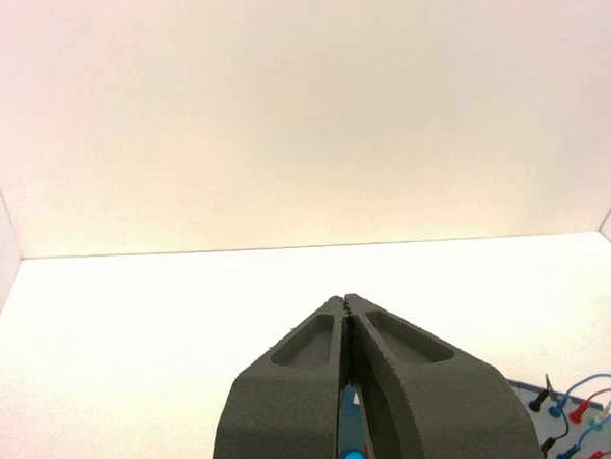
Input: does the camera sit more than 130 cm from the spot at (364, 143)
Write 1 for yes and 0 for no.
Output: 0
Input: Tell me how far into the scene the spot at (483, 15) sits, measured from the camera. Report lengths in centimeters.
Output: 61.8 cm
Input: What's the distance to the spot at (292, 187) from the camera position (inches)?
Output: 29.2 in
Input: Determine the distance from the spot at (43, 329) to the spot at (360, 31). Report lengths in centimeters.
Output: 60.1 cm
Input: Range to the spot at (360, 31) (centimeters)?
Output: 60.5 cm
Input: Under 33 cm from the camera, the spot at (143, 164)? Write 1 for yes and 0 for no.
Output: 0
